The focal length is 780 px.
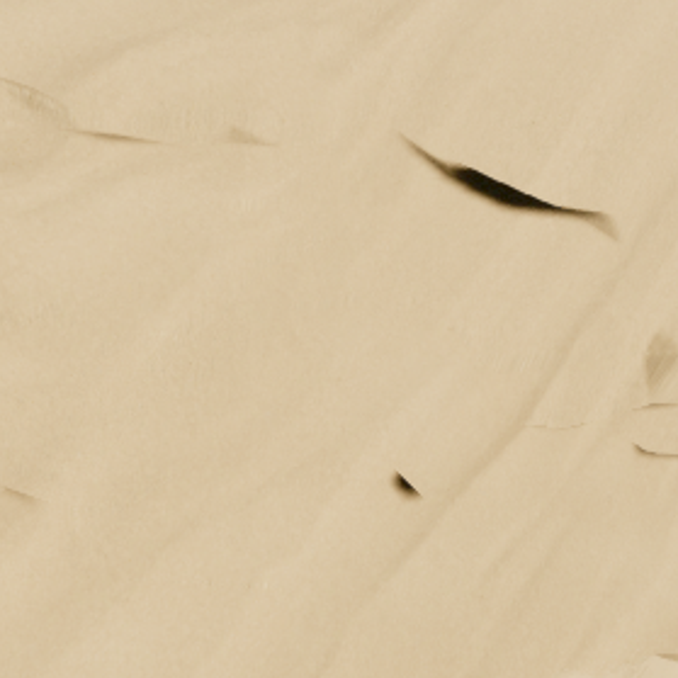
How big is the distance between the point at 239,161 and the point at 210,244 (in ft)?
2.58

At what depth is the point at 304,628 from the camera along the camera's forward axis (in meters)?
6.97

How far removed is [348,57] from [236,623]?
15.4 ft

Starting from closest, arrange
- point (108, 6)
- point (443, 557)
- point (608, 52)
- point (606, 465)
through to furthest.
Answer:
point (108, 6) < point (608, 52) < point (443, 557) < point (606, 465)

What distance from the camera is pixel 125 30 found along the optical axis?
19.6 ft

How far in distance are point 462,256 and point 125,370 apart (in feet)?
9.93

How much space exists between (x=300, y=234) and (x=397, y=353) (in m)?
1.42

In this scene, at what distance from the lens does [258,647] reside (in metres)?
6.93

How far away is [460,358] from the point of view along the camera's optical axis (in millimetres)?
7384

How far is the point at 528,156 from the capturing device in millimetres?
6835

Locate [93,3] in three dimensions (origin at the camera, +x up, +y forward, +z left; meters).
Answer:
(2.53, 5.98, 1.79)

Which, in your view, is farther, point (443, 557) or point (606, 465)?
point (606, 465)

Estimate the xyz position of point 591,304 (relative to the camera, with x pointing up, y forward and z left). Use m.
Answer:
(0.31, 7.10, -2.39)

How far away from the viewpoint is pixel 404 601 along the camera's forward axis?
278 inches

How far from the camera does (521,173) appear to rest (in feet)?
22.7

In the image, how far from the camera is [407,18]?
686 centimetres

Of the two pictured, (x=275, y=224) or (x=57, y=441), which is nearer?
(x=57, y=441)

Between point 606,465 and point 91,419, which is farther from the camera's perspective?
point 606,465

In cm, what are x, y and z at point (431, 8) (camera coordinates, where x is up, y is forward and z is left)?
(307, 683, -83)

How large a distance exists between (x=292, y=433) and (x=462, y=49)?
12.2 ft

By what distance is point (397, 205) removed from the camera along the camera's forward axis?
7.45 metres

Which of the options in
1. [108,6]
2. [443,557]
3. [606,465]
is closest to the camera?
[108,6]

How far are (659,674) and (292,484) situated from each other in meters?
20.1
